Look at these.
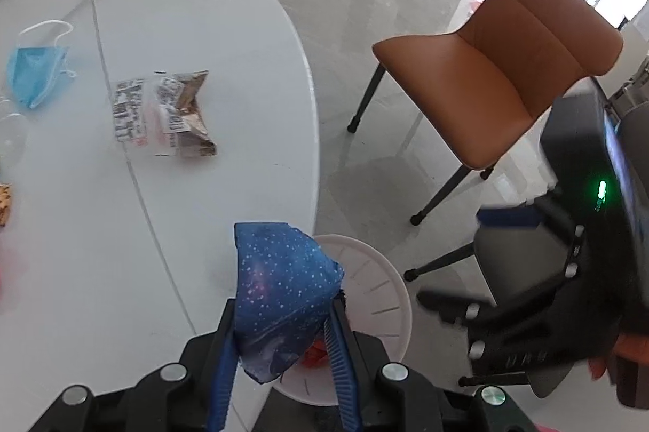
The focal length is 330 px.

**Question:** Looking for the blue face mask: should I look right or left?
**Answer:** Left

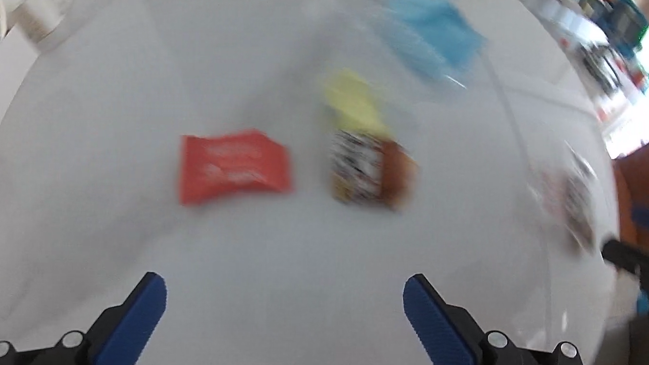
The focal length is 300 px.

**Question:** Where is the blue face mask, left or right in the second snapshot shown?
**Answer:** Right

